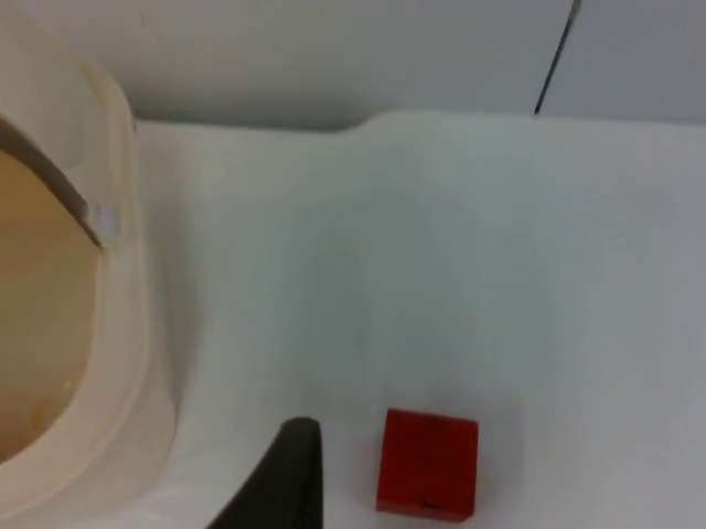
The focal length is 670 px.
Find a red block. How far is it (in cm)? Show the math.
Position in the image: (430, 451)
Opposite edges: (382, 460), (476, 472)
Size in the image = √((476 − 382)² + (472 − 460)²) = 95 px
Physical size ≈ 4.9 cm
Depth = focal length × physical size / size in the image = 670 × 4.9 / 95 = 34.6 cm
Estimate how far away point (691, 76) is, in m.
0.486
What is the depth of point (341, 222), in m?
0.488
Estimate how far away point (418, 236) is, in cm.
48.2
